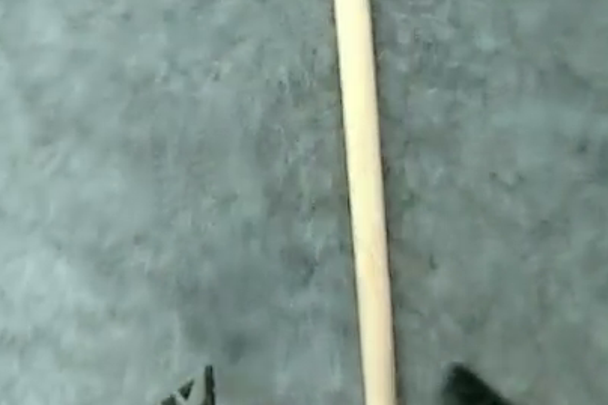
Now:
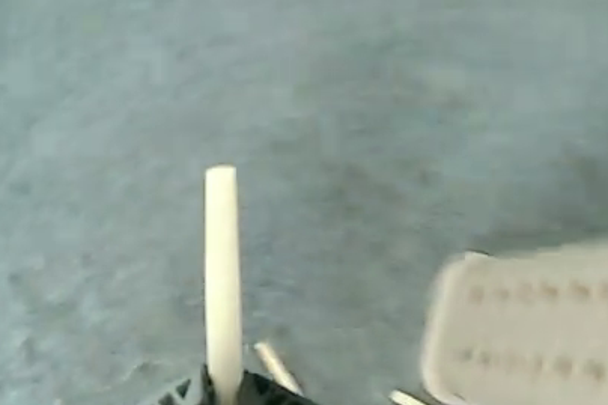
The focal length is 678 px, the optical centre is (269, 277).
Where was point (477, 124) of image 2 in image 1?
out of view
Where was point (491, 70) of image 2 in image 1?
out of view
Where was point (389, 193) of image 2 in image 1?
out of view
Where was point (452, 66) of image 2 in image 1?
out of view
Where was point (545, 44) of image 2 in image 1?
out of view
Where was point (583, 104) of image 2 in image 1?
out of view
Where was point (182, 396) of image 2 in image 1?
on the gripper
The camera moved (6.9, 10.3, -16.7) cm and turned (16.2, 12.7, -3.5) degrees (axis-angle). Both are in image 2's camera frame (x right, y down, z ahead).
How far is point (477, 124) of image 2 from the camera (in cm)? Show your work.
Match in image 1: out of view, so can't triangulate
Estimated depth ≈ 32.9 cm
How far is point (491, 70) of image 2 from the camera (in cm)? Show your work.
Match in image 1: out of view, so can't triangulate
Estimated depth ≈ 33.1 cm
